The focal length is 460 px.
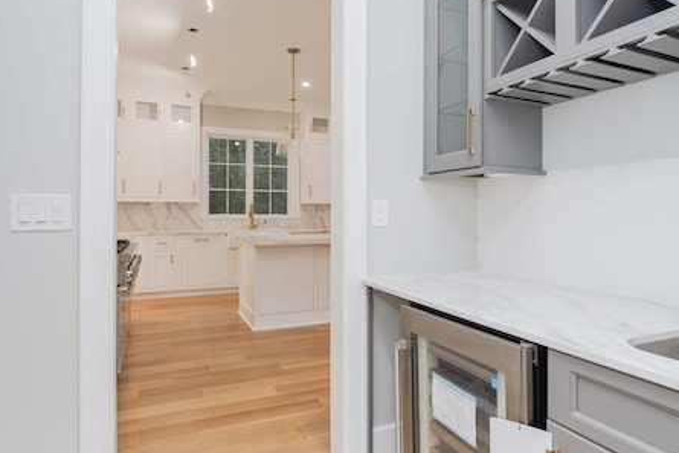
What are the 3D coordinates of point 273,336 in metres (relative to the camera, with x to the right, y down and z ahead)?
(-0.60, 1.01, 4.32)

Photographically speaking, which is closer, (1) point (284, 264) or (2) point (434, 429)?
(2) point (434, 429)

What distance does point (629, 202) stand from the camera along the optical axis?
61.6 inches

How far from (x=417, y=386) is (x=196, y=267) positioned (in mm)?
5302

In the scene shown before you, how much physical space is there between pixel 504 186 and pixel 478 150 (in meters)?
0.40

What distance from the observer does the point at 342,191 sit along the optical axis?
80.8 inches

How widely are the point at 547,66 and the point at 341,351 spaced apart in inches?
57.0

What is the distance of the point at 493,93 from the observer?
5.77 feet

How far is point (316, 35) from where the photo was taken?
180 inches

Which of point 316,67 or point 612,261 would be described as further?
point 316,67

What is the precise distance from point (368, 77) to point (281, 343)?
2715 mm

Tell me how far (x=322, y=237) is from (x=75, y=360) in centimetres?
299

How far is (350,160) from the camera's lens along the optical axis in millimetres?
2030

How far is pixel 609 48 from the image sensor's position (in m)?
1.26

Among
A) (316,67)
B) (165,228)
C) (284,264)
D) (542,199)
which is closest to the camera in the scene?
(542,199)

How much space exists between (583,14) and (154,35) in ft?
14.7

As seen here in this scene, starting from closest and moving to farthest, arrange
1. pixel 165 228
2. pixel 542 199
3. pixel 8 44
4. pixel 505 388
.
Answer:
pixel 505 388 → pixel 8 44 → pixel 542 199 → pixel 165 228

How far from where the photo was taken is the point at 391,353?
2.15m

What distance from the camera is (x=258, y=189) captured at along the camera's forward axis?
754 centimetres

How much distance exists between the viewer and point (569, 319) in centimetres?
125

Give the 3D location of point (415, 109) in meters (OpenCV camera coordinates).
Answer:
(0.37, -0.57, 2.15)

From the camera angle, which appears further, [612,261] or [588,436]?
[612,261]

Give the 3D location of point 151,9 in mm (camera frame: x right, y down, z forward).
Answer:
(-1680, -1957, 4114)
